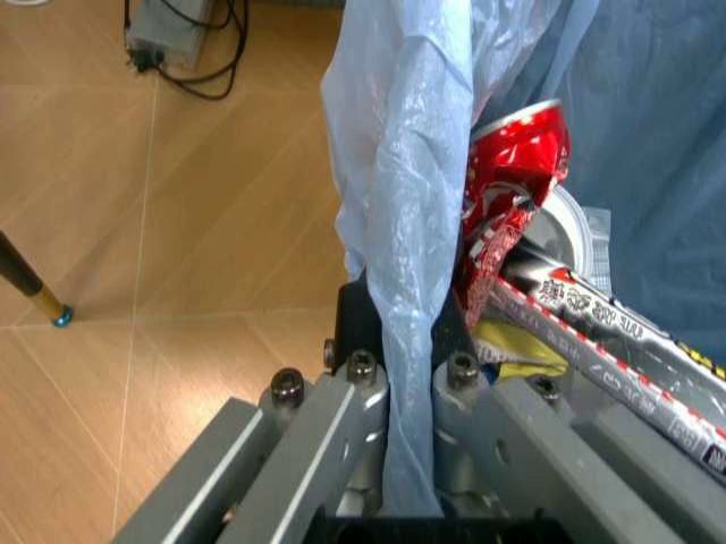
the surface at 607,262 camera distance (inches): 8.5
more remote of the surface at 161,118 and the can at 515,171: surface at 161,118
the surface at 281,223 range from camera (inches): 31.1
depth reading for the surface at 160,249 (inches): 29.1
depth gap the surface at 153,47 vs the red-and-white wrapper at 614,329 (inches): 26.5
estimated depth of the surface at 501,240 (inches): 6.0
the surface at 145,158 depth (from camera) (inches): 30.9
